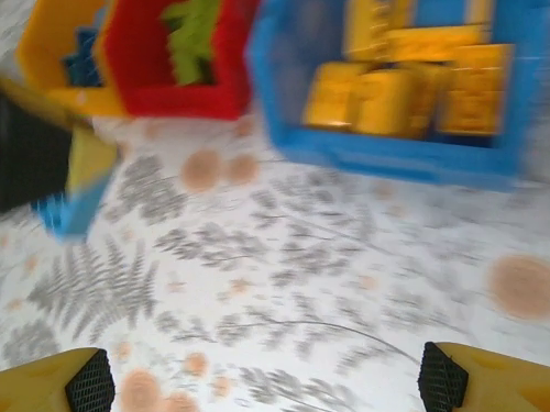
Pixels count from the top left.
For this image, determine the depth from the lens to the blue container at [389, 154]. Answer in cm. I'd estimate 26 cm.
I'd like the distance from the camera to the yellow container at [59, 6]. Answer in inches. 17 in from the camera.
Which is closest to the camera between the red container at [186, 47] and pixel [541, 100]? Pixel [541, 100] is nearer.
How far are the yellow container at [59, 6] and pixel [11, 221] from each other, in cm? ~24 cm
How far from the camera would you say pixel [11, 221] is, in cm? About 46 cm from the camera.
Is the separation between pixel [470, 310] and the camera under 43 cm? Yes
